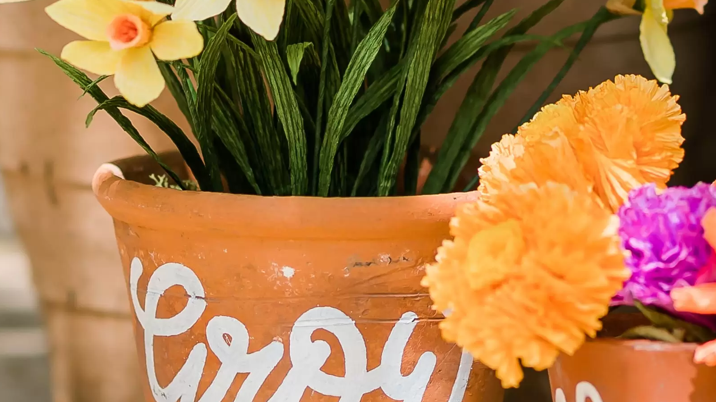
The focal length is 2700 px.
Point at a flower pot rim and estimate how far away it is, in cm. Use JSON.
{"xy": [265, 209], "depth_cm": 85.1}
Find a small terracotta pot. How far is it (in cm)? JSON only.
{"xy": [305, 397], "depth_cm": 86.1}
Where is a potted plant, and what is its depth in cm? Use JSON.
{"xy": [314, 163], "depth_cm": 89.4}
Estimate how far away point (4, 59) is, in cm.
103.2
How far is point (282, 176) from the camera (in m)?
0.891
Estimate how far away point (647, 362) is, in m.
0.820
